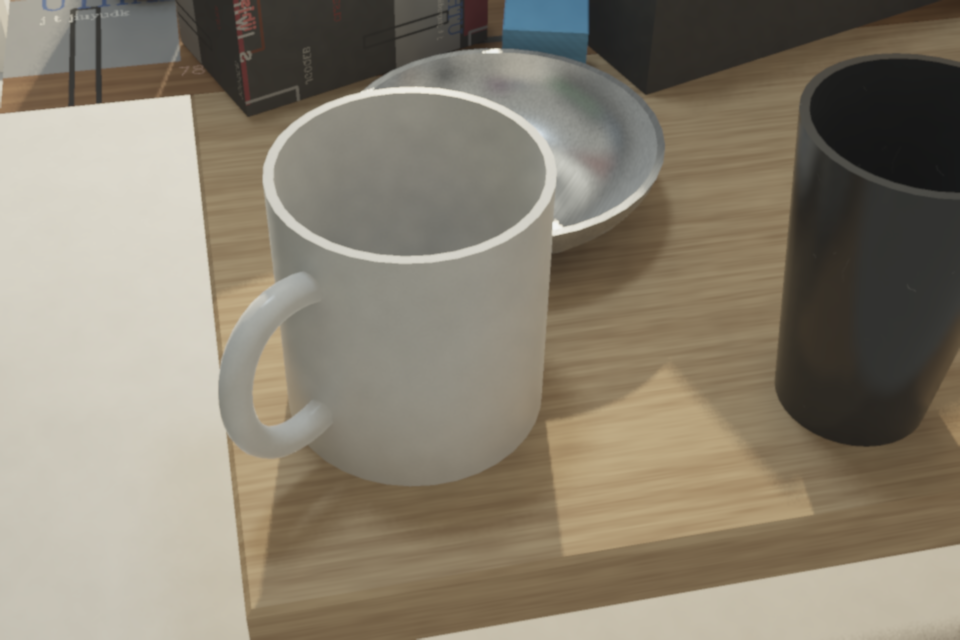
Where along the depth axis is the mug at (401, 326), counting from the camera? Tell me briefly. I'd say 387 millimetres.
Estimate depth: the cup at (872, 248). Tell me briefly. It's roughly 387 millimetres from the lens.
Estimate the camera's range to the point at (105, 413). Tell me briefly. It's roughly 1296 millimetres from the lens.
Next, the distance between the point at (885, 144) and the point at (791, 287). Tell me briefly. Roughly 57 millimetres.
